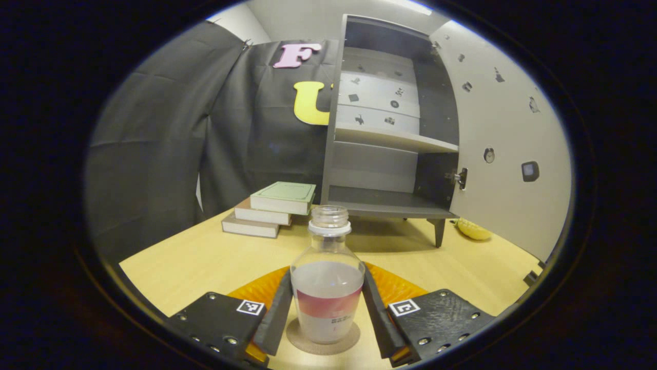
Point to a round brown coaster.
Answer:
(323, 347)

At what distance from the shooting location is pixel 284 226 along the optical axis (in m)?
0.53

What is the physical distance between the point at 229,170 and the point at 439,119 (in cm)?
101.1

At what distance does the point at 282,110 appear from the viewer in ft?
2.46

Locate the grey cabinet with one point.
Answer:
[390,139]

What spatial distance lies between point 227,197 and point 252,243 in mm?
529

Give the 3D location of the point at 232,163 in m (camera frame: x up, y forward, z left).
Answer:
(0.148, 0.785, 0.519)

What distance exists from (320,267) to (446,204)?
473 mm

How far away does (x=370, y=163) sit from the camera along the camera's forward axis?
61.3 centimetres

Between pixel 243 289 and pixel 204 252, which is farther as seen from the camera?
pixel 204 252

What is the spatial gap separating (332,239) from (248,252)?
13.78 inches

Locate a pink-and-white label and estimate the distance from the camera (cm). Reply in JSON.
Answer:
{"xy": [328, 308], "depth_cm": 9.6}

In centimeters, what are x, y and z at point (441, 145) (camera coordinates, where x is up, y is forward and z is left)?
(12.5, 33.8, -29.6)

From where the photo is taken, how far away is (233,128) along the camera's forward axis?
0.74 meters

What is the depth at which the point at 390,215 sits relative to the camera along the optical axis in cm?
36.3

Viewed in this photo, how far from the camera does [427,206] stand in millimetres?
423

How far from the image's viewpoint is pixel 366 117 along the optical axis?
1.972ft

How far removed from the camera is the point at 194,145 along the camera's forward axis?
630 millimetres

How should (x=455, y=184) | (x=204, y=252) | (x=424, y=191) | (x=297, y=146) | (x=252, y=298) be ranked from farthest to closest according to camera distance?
(x=297, y=146), (x=424, y=191), (x=455, y=184), (x=204, y=252), (x=252, y=298)

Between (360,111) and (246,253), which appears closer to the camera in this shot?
(246,253)
